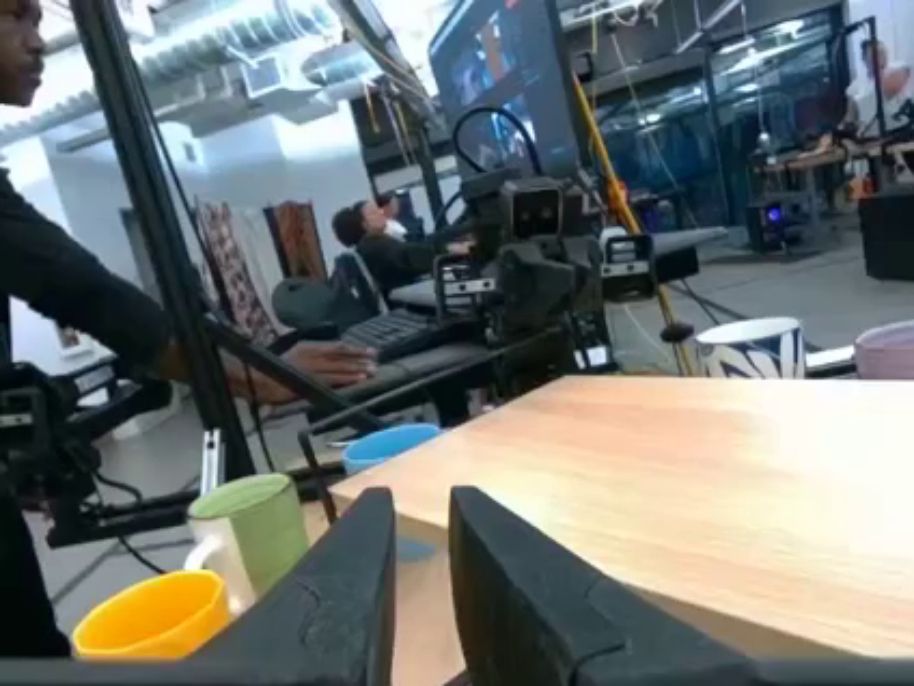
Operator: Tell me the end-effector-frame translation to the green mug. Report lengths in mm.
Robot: Estimate: 97 millimetres left, 212 millimetres down and 357 millimetres forward.
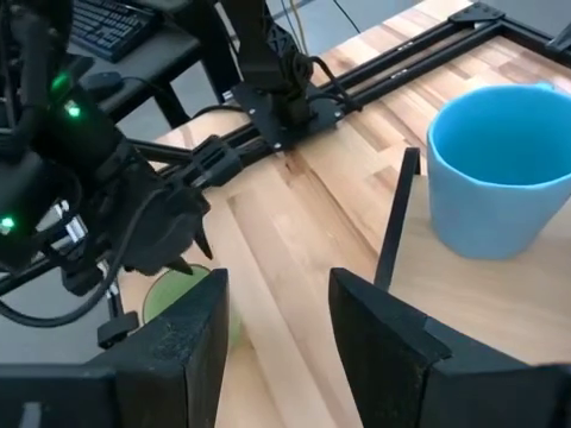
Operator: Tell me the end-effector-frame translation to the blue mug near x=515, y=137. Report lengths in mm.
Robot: Estimate: 176 millimetres right, 14 millimetres up and 172 millimetres forward.
